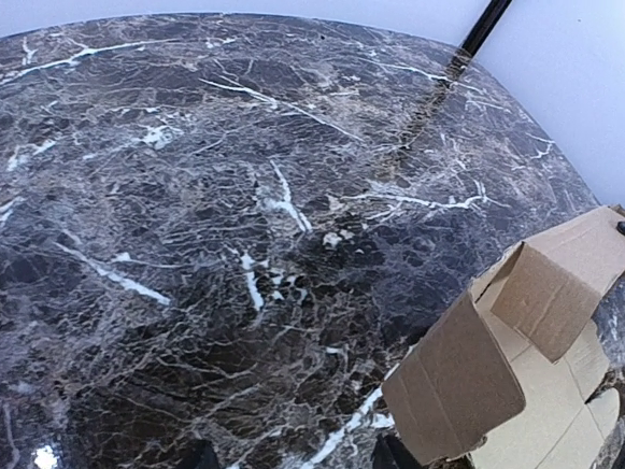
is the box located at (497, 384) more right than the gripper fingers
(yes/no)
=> Yes
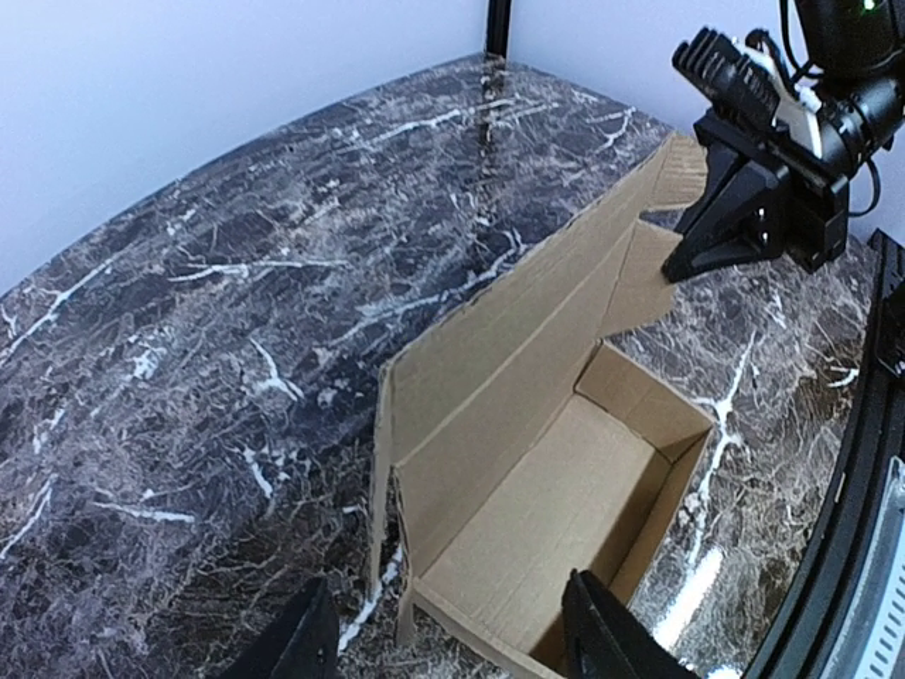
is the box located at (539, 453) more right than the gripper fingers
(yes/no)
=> Yes
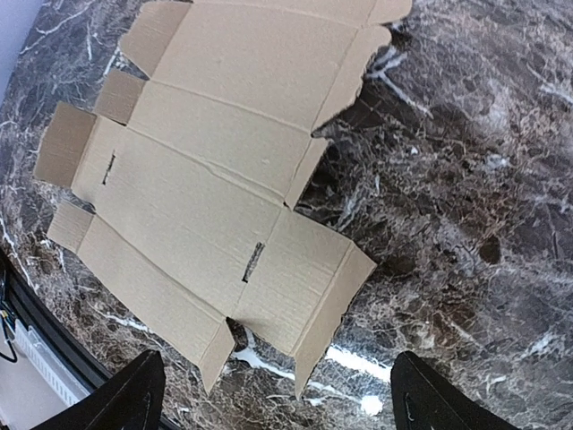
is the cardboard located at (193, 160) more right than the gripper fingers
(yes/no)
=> No
